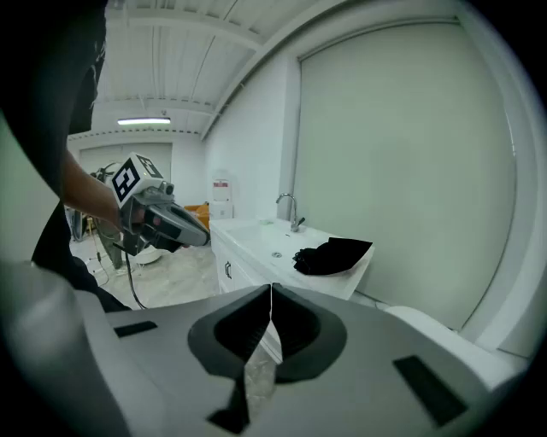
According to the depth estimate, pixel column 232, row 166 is 5.9 ft from the camera.
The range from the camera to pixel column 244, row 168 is 5.0 ft.
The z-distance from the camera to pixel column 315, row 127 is 2.9 ft.
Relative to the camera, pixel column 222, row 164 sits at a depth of 7.1 ft.
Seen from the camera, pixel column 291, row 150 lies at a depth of 3.4 ft.
